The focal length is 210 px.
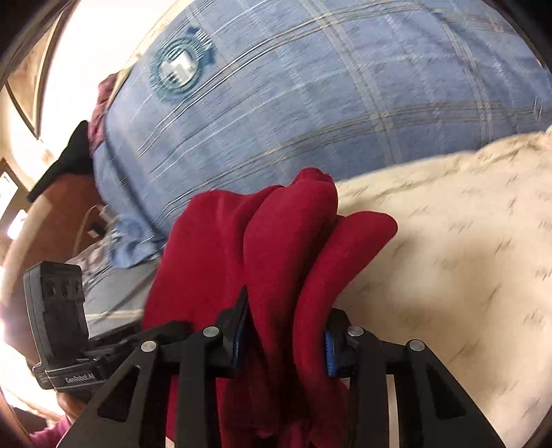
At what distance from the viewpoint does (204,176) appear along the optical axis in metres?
0.356

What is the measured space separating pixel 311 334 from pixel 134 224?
60.4cm

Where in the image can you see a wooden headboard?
[31, 248]

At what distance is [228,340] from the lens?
0.080 meters

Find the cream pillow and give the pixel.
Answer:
[466, 241]

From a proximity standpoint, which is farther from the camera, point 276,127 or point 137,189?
point 137,189

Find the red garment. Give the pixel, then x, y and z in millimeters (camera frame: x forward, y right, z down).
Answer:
[276,248], at (107, -2, 7)

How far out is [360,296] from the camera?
0.178 meters

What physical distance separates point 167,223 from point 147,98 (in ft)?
0.991

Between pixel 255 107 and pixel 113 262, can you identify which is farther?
pixel 113 262

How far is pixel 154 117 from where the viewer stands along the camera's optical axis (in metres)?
0.319

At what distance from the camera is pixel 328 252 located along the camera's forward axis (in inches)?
4.01

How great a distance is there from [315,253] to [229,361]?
66mm

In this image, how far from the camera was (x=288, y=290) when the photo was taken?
96 millimetres

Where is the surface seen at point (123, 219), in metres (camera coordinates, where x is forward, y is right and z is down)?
(0.525, -0.484, -0.052)

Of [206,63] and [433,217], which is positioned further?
[206,63]

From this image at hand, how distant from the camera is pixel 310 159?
28.6 cm

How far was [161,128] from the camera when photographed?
1.083 feet

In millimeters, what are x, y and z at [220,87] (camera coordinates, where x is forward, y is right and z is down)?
(260, -93, -231)

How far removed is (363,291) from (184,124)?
0.375 m
